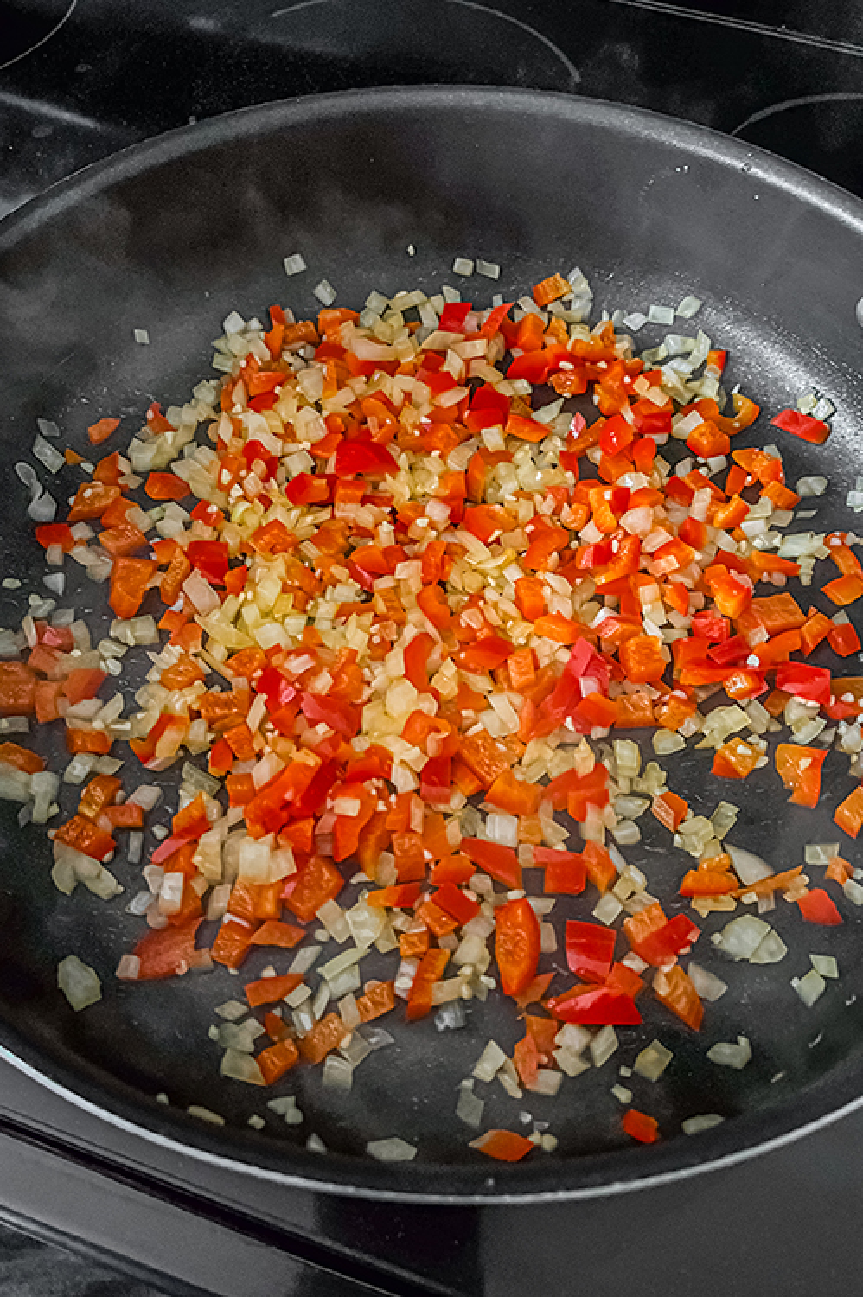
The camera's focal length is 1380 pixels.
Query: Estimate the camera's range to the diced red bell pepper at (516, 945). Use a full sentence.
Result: Measured from the camera, the diced red bell pepper at (516, 945) is 370 mm away.
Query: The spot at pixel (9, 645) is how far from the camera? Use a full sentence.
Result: From where the picture was taken, the spot at pixel (9, 645) is about 417 mm away.
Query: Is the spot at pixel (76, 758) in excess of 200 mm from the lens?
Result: yes
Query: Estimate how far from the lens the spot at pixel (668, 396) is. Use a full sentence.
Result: The camera sees the spot at pixel (668, 396) at a depth of 463 mm.
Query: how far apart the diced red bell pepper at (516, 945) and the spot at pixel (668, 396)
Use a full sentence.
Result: Measured point to point, the diced red bell pepper at (516, 945) and the spot at pixel (668, 396) are 197 mm apart.
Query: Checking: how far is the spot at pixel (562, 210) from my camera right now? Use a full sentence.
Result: Measured from the camera, the spot at pixel (562, 210) is 479 mm away.
